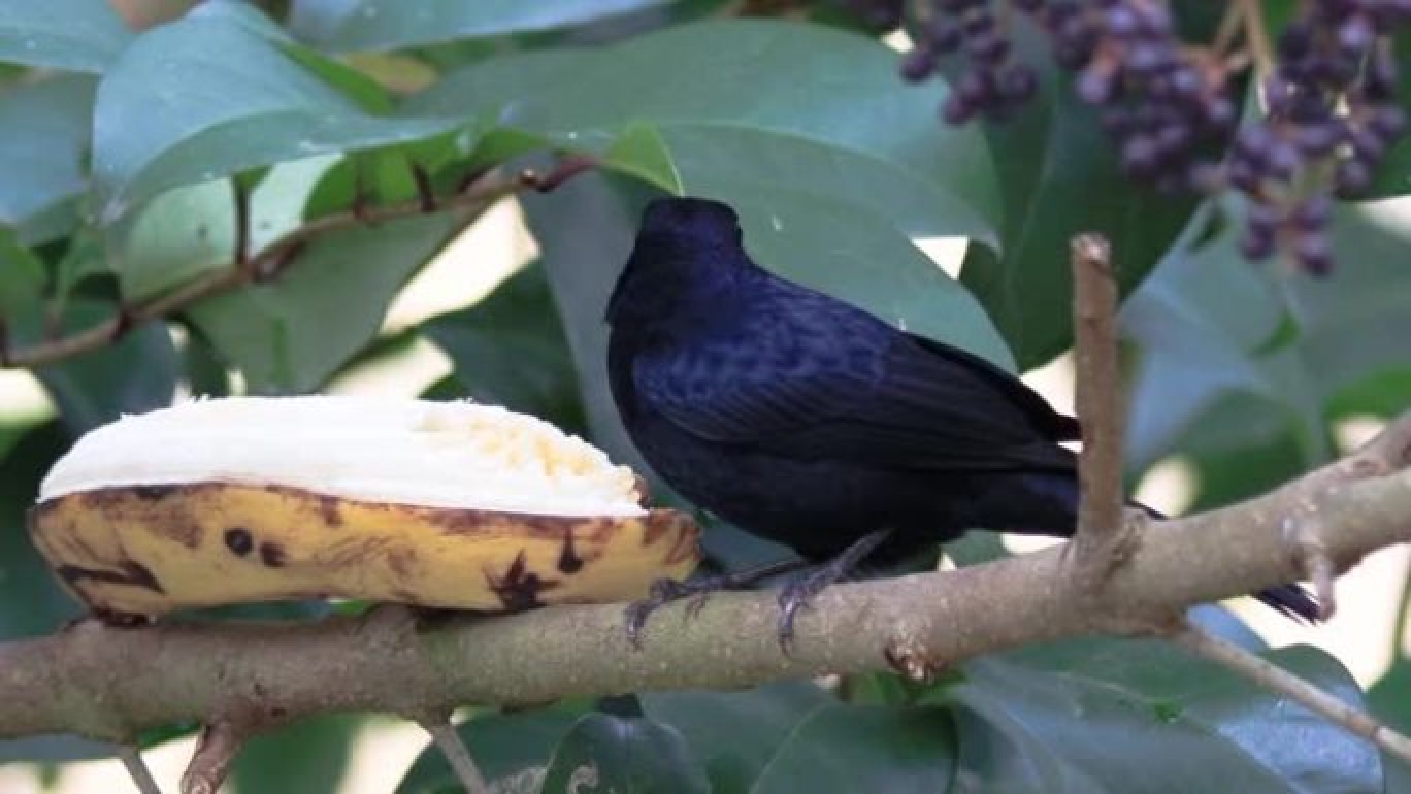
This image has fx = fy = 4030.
- Can you estimate how long the halved banana is? Measure in millimetres. Roughly is fine. Answer in a sentence.
- End to end, the halved banana spans about 132mm.
- Quick check: width of the halved banana? Measure in millimetres. Roughly is fine. Answer in a sentence.
- For the halved banana, the width is 38mm.
- Give the depth of the large glossy leaf at [745, 120] relative to the camera. Measure in millimetres. Roughly is fine. Answer in a sentence.
- From where the picture was taken, the large glossy leaf at [745, 120] is about 893mm away.
- Please determine how far apart the halved banana at [351, 508] and the black bird at [824, 415] are. Measure in millimetres. Roughly is fine. Answer in a sentence.
- The 3D distance between the halved banana at [351, 508] and the black bird at [824, 415] comes to 167mm.
